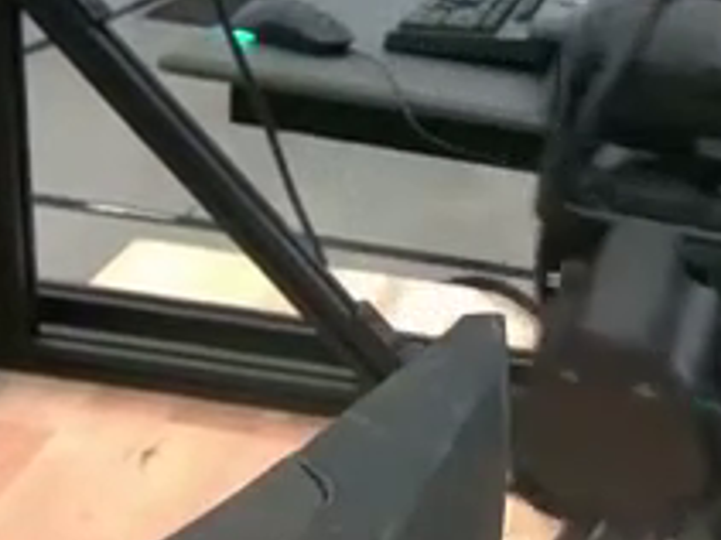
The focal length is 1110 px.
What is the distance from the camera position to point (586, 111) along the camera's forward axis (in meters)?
0.350

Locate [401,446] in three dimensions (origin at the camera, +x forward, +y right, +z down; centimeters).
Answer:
(7.6, 0.3, 1.2)

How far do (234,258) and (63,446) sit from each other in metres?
0.216

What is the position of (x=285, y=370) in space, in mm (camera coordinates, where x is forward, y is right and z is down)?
(624, -37, 55)

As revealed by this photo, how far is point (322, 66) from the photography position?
3.304ft

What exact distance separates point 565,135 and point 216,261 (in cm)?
43.9

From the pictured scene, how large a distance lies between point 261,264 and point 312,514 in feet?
1.706

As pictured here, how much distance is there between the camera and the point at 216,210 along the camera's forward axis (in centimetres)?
57.7

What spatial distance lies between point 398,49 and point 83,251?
1788 millimetres

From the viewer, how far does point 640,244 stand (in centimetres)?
34.0

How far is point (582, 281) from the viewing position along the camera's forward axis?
13.61 inches

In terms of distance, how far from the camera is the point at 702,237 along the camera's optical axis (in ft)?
1.123

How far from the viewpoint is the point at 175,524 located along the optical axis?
1.744ft

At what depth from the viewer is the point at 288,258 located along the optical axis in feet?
1.914

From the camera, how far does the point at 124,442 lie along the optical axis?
0.590m

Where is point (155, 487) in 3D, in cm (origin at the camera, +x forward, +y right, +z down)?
(55.5, -9.3, 10.3)
